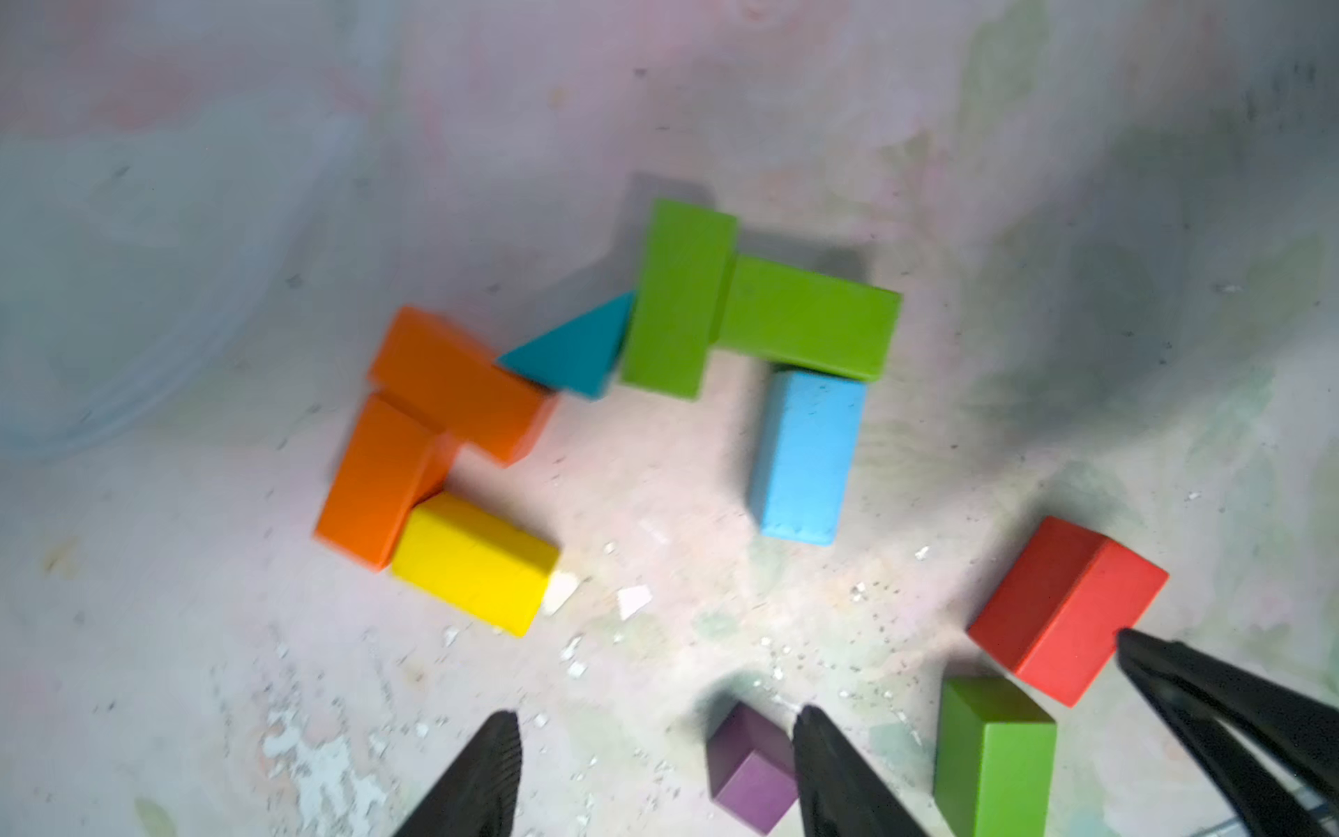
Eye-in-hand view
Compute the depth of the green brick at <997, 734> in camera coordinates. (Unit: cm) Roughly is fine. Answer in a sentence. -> The distance between the lens and the green brick at <997, 734> is 19 cm.
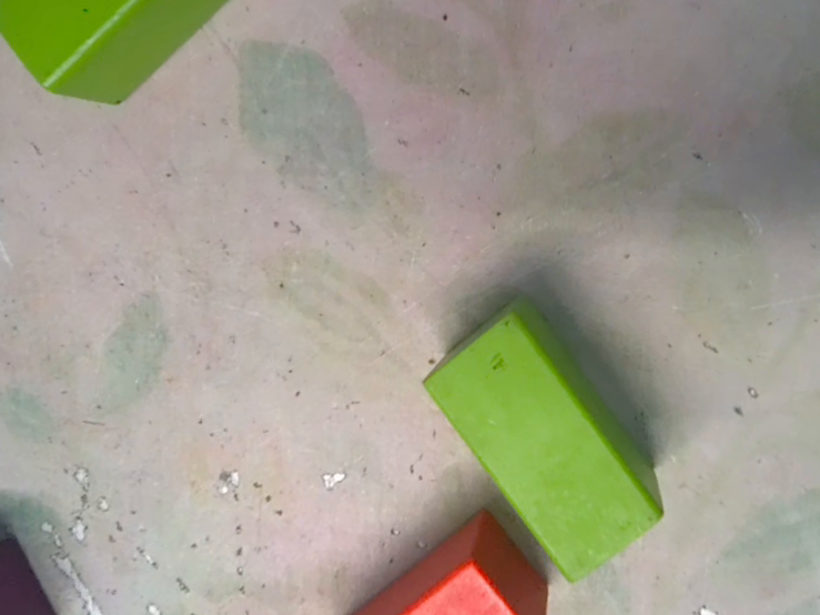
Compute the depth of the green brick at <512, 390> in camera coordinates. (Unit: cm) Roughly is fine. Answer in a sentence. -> The distance between the lens and the green brick at <512, 390> is 18 cm.
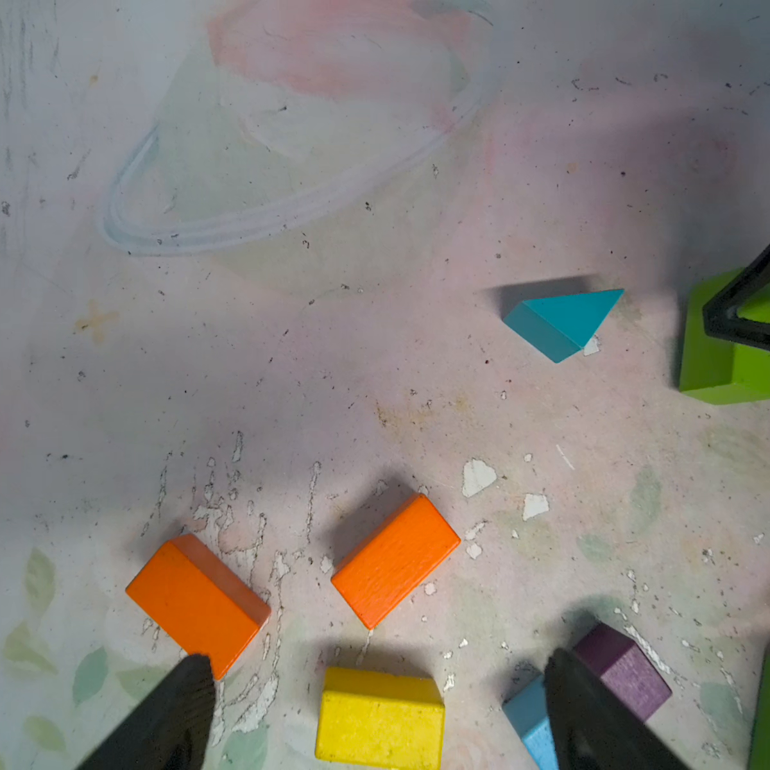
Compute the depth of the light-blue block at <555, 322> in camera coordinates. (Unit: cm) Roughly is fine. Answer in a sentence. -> The distance between the lens and the light-blue block at <555, 322> is 22 cm.
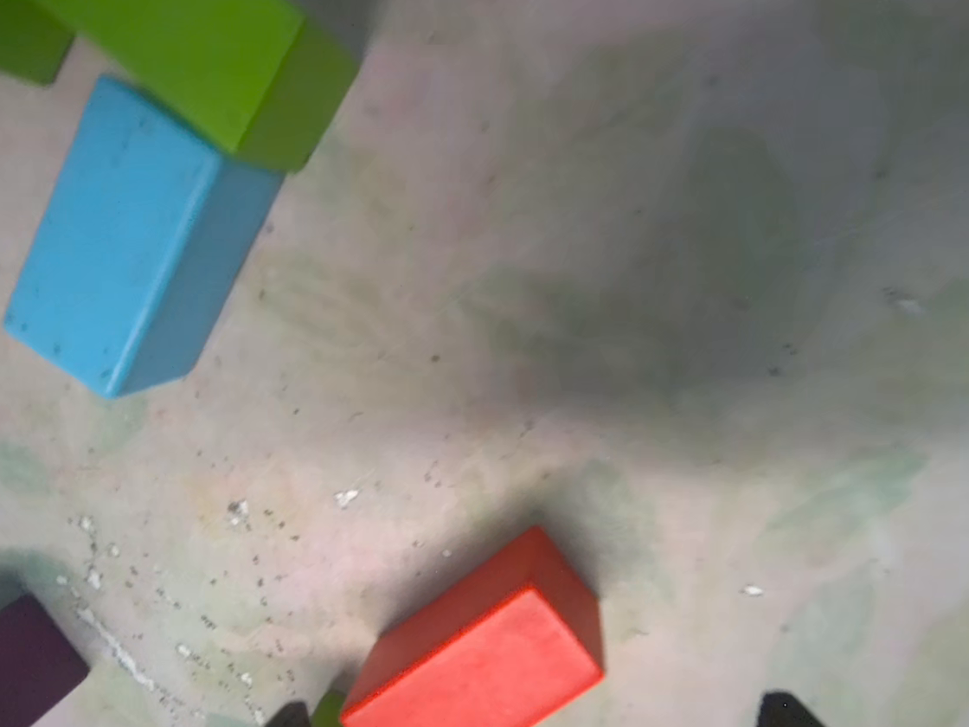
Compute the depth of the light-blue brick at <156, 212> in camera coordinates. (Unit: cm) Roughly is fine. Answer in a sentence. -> The distance between the lens and the light-blue brick at <156, 212> is 12 cm.
